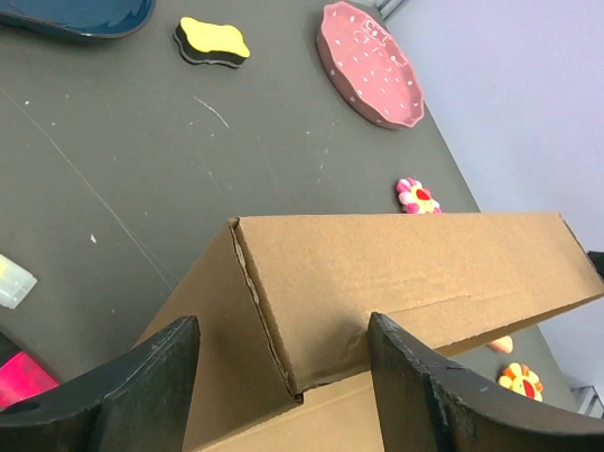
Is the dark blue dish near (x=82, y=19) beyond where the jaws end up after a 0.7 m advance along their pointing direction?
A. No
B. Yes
A

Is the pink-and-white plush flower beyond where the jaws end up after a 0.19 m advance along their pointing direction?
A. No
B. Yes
B

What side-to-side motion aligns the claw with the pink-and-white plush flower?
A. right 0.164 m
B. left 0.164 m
A

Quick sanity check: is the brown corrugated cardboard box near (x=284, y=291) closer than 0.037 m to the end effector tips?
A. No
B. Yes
B

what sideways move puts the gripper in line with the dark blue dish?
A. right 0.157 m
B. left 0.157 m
B

